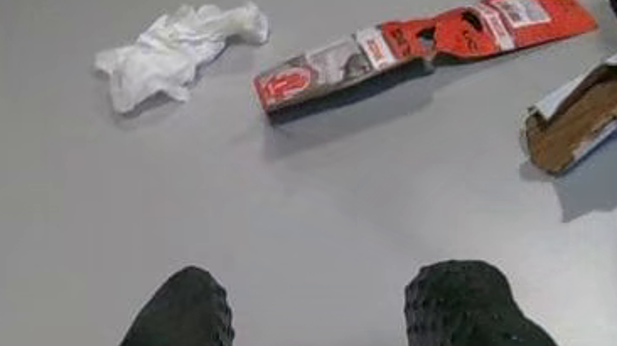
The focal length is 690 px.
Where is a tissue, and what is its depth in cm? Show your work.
Position in the image: (174, 51)
Endpoints: (110, 95), (259, 8)
Size in the image = √((259 − 110)² + (95 − 8)²) = 173 px
True size ≈ 9.5 cm
Distance = focal length × true size / size in the image = 690 × 9.5 / 173 = 37.9 cm
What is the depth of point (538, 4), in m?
0.325
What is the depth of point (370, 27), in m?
0.344
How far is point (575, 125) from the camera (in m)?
0.255
